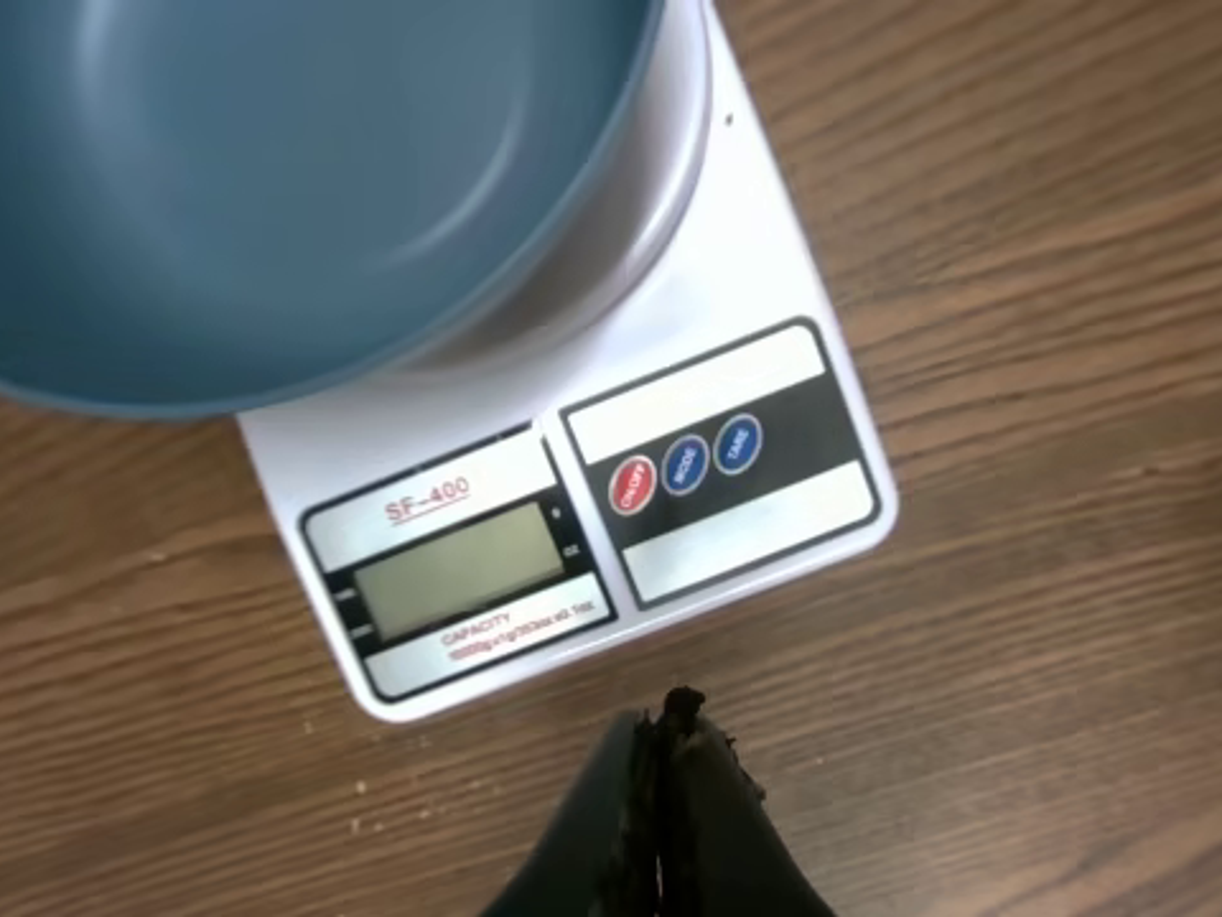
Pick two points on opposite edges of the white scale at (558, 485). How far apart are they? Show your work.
Physical size ≈ 15.0 cm
Edge pixels: (258, 475), (810, 259)
Size in pixels = √((810 - 258)² + (475 - 259)²) = 593 px
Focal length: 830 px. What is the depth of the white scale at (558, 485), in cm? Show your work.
Depth = focal length · physical size / size in pixels = 830 · 15.0 / 593 = 21.0 cm
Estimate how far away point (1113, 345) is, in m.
0.224
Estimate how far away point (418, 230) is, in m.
0.191
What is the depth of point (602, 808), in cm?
6.9
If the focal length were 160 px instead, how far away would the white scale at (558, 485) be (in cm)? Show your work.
Depth = focal length · physical size / size in pixels = 160 · 15.0 / 593 = 4.0 cm
